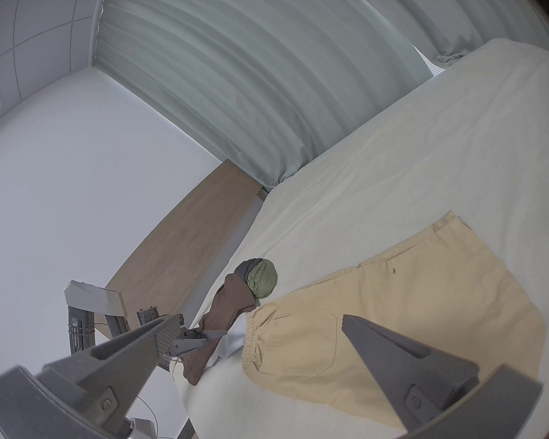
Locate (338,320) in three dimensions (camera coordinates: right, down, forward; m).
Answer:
(0.113, 0.171, 0.266)

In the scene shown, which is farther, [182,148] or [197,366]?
[182,148]

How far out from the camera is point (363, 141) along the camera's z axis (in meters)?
0.743

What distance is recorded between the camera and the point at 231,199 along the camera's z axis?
1.310m

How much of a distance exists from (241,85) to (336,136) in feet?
2.330

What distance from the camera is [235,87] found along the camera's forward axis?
3.349 ft

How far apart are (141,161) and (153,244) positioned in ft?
2.140

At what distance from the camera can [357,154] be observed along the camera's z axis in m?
0.696

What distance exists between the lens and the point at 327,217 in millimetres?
553

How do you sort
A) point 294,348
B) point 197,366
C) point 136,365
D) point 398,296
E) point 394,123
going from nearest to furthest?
1. point 136,365
2. point 398,296
3. point 294,348
4. point 197,366
5. point 394,123

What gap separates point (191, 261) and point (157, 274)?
21.7 centimetres

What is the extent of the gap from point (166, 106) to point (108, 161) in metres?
0.675

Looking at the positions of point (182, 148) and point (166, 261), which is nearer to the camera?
point (166, 261)

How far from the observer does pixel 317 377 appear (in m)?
0.197

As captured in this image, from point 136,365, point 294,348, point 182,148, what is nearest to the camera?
point 136,365

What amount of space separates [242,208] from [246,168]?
374 millimetres

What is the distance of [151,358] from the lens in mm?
52

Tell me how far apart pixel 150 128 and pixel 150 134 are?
77 mm

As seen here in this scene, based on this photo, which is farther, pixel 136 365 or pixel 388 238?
pixel 388 238

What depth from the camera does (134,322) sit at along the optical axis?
632mm

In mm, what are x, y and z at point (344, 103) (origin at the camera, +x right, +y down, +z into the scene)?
(424, -689, 911)

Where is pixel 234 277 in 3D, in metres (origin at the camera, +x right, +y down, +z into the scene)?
(-0.149, 0.220, 0.638)

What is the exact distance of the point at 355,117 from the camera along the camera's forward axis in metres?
0.947
